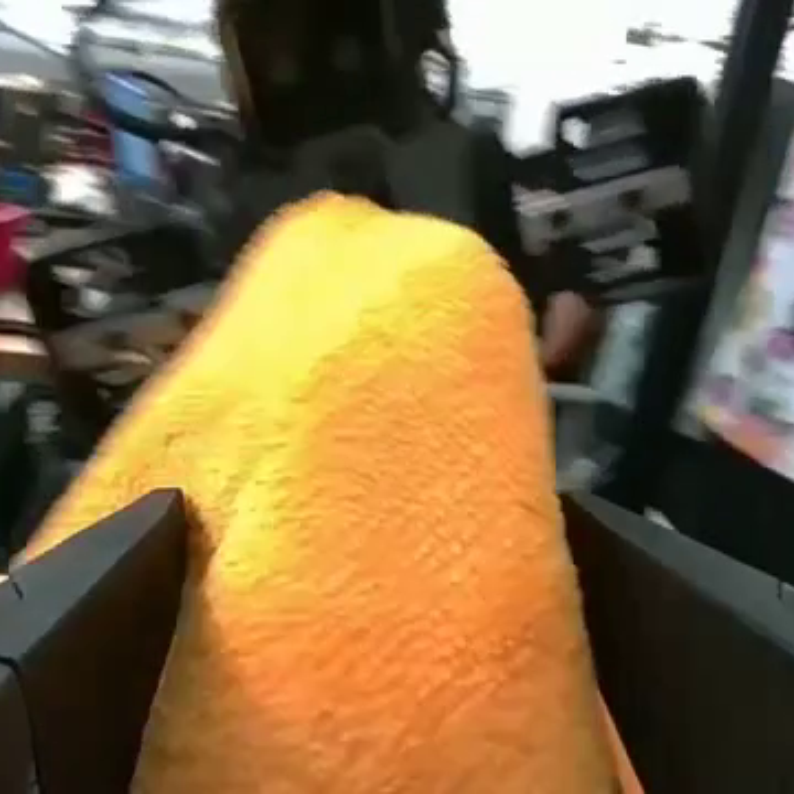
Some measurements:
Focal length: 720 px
Distance of the orange towel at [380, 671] from the lens? Around 3.2 inches
